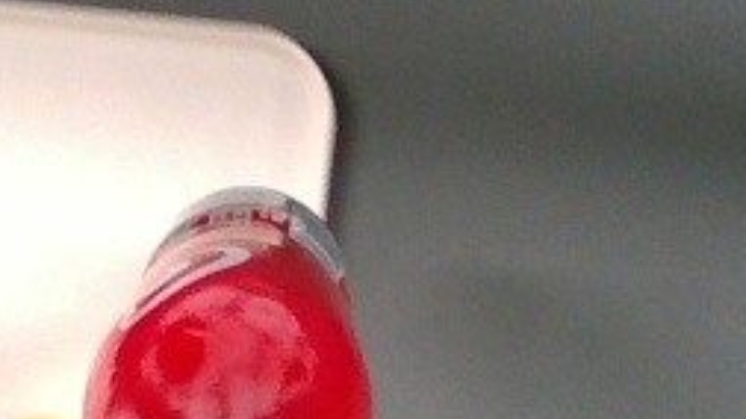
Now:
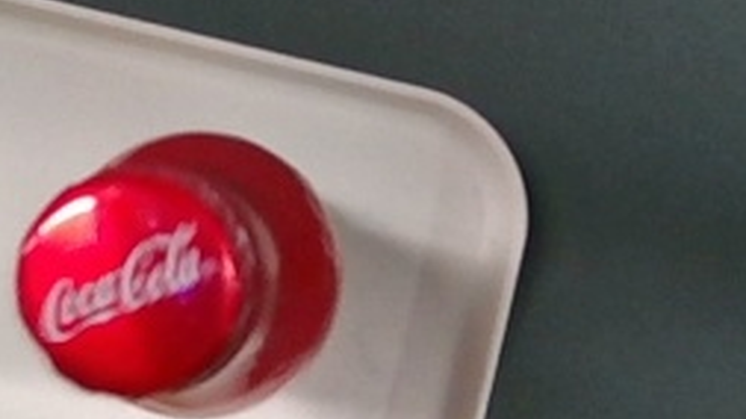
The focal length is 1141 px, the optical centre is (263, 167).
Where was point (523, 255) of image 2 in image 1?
[342, 139]
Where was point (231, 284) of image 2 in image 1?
moved
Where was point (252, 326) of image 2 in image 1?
moved
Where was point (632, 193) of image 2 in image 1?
[413, 86]
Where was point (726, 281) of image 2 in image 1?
[485, 140]
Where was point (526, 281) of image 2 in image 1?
[346, 156]
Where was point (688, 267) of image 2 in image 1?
[457, 133]
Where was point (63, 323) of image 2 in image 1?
moved
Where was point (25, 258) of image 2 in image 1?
moved
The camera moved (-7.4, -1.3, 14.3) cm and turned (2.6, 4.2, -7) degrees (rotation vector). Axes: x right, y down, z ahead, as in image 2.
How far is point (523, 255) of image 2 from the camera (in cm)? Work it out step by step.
Match in image 1: (342, 139)
Lens distortion: small
Corrected for the turn = (342, 139) rotated by (-2.6, -4.2, 7) degrees = (258, 195)
Parallax in x = 258 − 523 = -265 px
Pixels from centre = 258 − 263 = -5 px
Depth = (focal length × move right − pixels from centre × move ahead) ÷ parallax = (1141 × (-7.4) − (-5) × 14.3) ÷ (-265) = (-8443.4 − (-71.5)) ÷ (-265) = -8371.9 ÷ (-265) = 31.6 cm
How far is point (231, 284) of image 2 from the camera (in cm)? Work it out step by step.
Match in image 1: it moved, so can't triangulate
Estimated depth ≈ 13.9 cm
